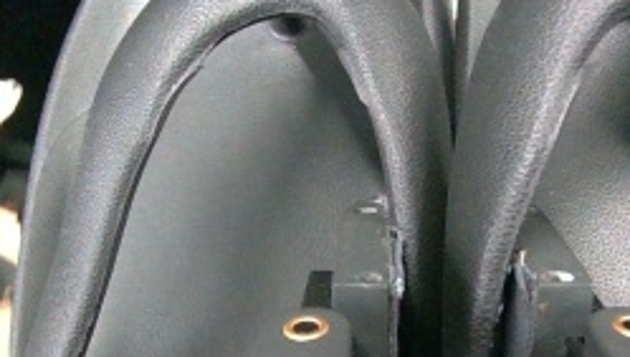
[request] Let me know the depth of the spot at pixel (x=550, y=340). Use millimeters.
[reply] approximately 76 mm
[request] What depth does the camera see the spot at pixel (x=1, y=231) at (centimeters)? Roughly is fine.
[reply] approximately 32 cm
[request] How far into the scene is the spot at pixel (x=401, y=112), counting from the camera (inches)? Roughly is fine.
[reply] approximately 4 in
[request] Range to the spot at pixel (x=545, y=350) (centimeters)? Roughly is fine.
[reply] approximately 8 cm
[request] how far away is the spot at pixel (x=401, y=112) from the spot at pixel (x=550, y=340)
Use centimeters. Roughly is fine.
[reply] approximately 4 cm
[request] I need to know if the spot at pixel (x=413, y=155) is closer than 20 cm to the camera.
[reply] yep
